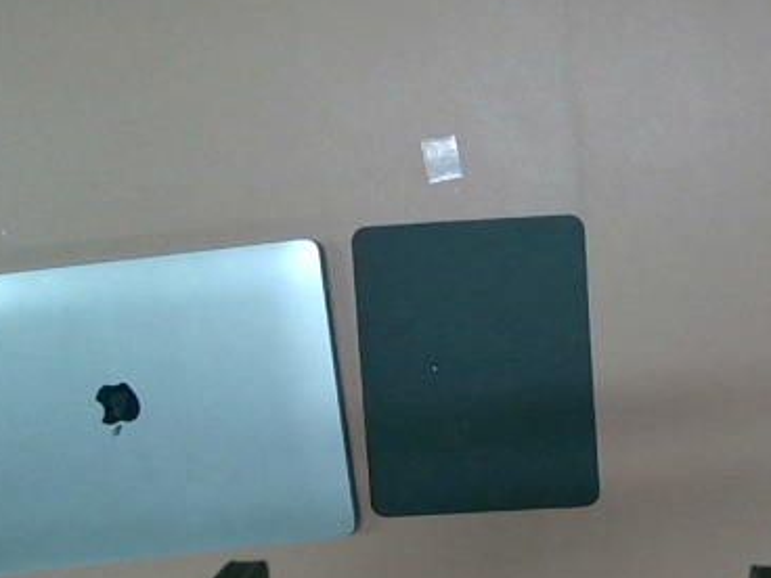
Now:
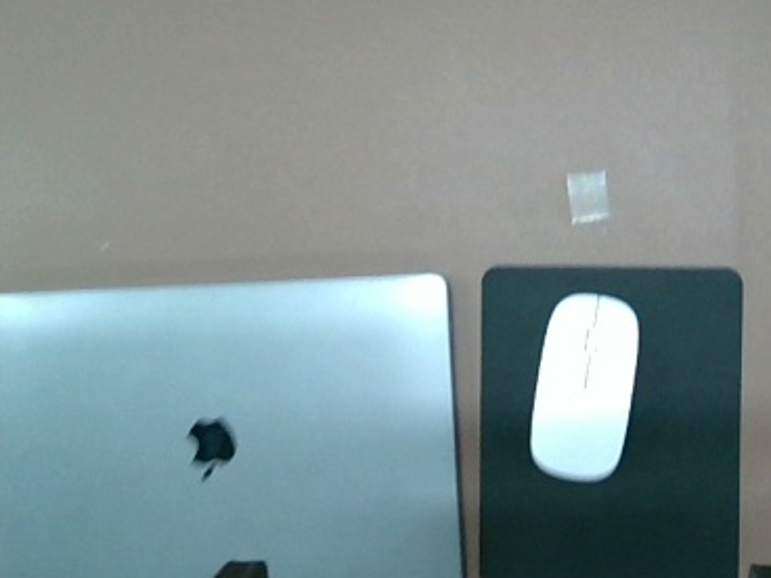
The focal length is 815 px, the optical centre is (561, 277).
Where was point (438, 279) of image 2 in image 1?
[311, 244]
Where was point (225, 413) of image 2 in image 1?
[126, 379]
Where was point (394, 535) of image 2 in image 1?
[290, 474]
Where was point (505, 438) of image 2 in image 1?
[383, 381]
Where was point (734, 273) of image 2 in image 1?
[576, 219]
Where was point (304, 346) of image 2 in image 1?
[194, 312]
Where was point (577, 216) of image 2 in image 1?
[432, 178]
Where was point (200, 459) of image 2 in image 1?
[107, 422]
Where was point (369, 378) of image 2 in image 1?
[255, 336]
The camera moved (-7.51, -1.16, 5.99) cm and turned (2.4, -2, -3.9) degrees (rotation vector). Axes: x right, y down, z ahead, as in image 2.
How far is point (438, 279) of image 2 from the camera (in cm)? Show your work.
Match in image 1: (311, 244)
Lens distortion: small
Without the rotation = (311, 244) rotated by (-2.4, 2, 3.9) degrees = (344, 263)
Disparity in x = 344 − 438 = -94 px
Pixels from centre = 344 − 561 = -217 px
Depth = (focal length × move right − pixels from centre × move ahead) / disparity = (815 × (-7.51) − (-217) × 5.99) / (-94) = (-6120.65 − (-1299.83)) / (-94) = -4820.82 / (-94) = 51.3 cm
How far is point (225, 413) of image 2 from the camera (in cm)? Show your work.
Match in image 1: (126, 379)
Lens distortion: small
Without the rotation = (126, 379) rotated by (-2.4, 2, 3.9) degrees = (153, 383)
Disparity in x = 153 − 225 = -72 px
Pixels from centre = 153 − 561 = -408 px
Depth = (focal length × move right − pixels from centre × move ahead) / disparity = (815 × (-7.51) − (-408) × 5.99) / (-72) = (-6120.65 − (-2443.92)) / (-72) = -3676.73 / (-72) = 51.1 cm
